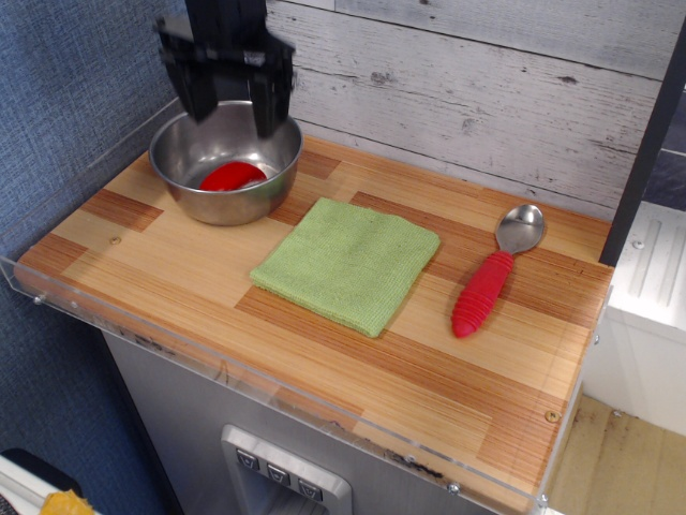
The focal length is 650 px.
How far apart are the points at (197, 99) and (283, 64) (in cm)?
8.2
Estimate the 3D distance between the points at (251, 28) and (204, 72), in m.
0.04
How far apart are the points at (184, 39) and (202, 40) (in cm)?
1.5
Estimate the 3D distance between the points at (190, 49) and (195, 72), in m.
0.01
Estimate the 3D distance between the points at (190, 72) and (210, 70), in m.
0.02
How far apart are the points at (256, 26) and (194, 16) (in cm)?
4.1
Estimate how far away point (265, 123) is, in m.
0.43
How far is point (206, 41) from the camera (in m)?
0.40
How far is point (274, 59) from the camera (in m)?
0.41
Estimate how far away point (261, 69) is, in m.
0.41
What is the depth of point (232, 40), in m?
0.40
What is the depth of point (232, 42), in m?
0.40
